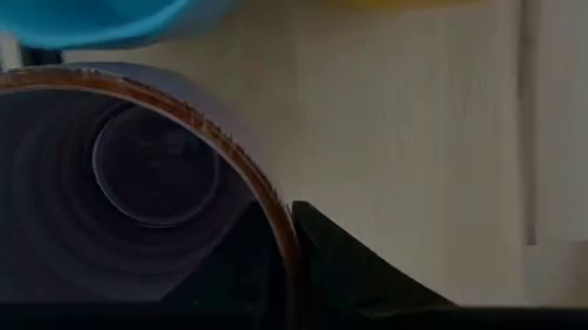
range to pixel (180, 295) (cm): 6.1
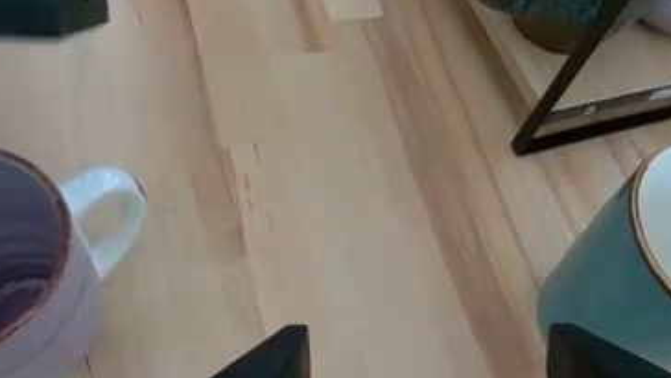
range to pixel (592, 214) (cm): 37.8
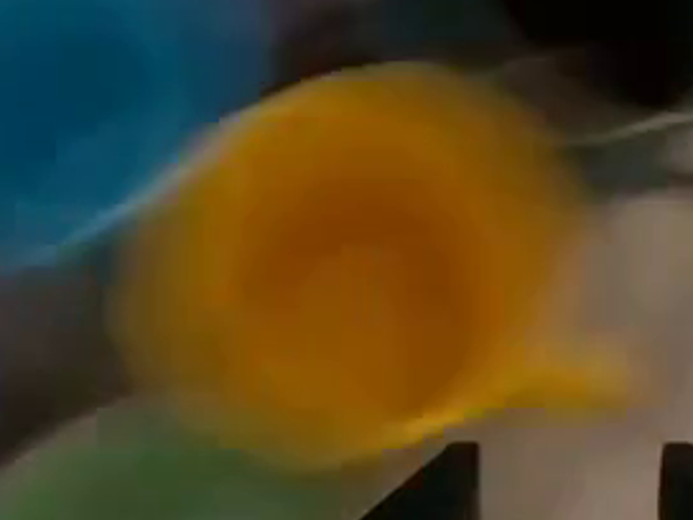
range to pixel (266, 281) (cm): 20.1
